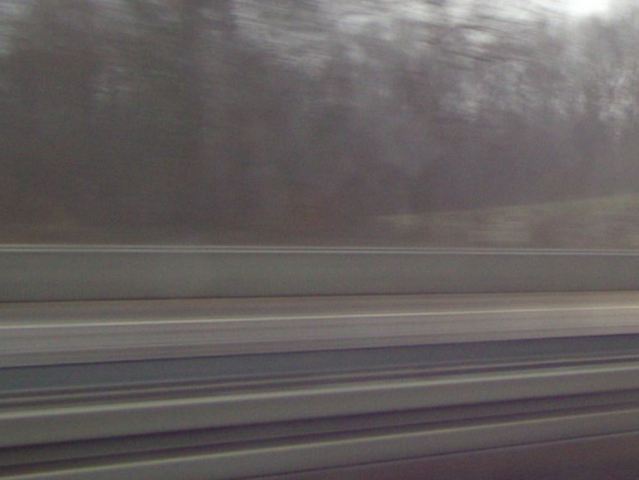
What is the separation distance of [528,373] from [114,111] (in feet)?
93.8

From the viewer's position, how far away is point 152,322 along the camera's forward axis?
11.9 ft

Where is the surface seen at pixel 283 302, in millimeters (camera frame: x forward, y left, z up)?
(3655, 132, -243)

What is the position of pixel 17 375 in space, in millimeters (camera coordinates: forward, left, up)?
(3961, 1222, -538)

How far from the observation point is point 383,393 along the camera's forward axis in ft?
12.0

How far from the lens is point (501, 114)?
48.3 metres

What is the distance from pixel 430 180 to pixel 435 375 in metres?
43.0

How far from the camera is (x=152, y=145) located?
38.4 m

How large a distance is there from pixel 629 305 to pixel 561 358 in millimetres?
857

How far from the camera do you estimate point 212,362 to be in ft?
12.8

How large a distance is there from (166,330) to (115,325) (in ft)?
0.62

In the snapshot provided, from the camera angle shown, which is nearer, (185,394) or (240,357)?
(185,394)

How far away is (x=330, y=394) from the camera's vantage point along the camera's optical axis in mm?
3467

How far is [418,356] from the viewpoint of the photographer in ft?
14.7

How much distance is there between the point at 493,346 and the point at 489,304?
0.57 metres

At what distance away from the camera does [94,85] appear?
33.8m

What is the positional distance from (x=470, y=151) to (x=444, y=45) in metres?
6.69

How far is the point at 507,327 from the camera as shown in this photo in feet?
15.1

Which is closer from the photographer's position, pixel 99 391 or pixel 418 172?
pixel 99 391

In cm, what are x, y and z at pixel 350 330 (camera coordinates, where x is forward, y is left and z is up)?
(425, -16, -41)

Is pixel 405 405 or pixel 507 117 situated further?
pixel 507 117

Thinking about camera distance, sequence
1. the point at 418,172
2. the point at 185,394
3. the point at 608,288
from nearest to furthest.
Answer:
the point at 185,394 → the point at 608,288 → the point at 418,172

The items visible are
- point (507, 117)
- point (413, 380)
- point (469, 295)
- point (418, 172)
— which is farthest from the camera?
point (418, 172)
